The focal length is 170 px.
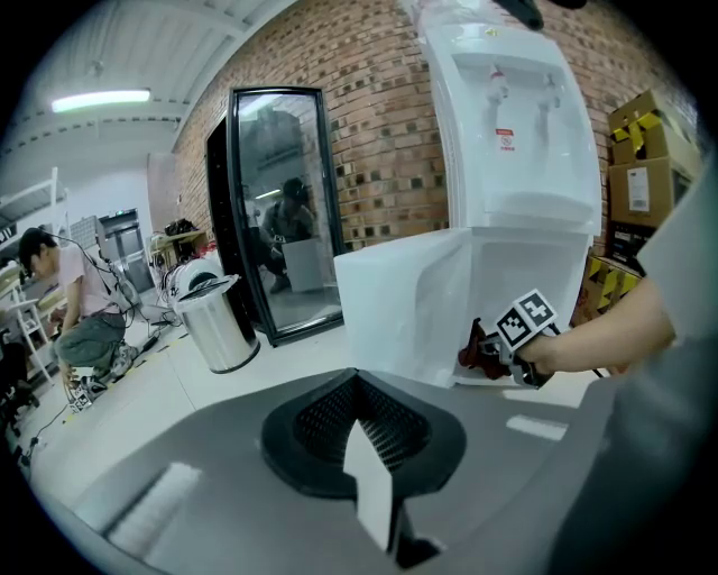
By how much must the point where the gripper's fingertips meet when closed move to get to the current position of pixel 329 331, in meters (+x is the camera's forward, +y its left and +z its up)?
(0.604, 0.137, -0.141)

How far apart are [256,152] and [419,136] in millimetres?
615

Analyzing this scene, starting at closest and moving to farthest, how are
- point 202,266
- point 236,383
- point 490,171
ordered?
point 490,171, point 236,383, point 202,266

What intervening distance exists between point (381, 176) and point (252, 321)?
2.853ft

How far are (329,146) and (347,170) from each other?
0.17 metres

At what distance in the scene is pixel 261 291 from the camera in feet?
1.85

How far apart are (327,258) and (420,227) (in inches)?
16.03

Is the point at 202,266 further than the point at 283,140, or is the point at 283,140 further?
the point at 202,266

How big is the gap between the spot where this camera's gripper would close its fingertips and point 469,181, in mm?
310

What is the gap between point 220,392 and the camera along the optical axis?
42.5 cm

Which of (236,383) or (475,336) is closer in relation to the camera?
(475,336)

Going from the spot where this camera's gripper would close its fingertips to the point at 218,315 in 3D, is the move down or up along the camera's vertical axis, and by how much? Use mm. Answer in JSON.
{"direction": "down", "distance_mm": 44}

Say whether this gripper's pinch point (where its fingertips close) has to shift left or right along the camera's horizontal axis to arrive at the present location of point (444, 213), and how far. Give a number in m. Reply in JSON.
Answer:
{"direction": "right", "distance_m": 0.330}

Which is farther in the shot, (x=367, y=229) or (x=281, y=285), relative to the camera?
(x=367, y=229)

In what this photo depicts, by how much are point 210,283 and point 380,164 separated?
89.0 cm

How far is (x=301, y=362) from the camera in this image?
0.56 m

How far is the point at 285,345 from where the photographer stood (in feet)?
2.15

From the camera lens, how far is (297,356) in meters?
0.59

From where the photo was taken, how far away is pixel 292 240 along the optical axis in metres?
0.61

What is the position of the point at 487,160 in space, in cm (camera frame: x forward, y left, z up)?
(20.2, -21.4, 21.2)

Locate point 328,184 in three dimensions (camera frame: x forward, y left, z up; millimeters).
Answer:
(580, 117, 388)

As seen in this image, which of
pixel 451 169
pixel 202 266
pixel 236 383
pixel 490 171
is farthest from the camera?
pixel 202 266

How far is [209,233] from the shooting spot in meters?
1.27

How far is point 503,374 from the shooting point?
31.6cm

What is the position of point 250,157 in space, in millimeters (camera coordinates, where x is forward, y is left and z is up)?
(448, 379, 454)

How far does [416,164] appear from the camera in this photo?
0.57 metres

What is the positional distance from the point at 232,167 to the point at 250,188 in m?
0.09
